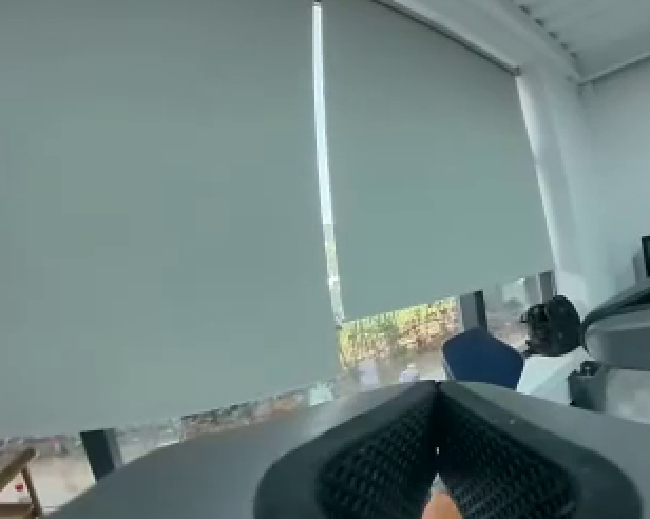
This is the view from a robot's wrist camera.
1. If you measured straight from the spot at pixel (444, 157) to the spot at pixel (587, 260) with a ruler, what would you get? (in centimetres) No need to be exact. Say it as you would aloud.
one hundred sixty centimetres
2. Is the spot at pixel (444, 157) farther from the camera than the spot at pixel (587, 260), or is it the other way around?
the spot at pixel (587, 260)
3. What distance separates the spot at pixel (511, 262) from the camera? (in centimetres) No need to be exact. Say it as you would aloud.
one hundred eighty-five centimetres
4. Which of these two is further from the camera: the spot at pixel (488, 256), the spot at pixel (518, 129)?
the spot at pixel (518, 129)
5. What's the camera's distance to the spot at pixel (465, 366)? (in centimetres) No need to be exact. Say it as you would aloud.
one hundred seventeen centimetres
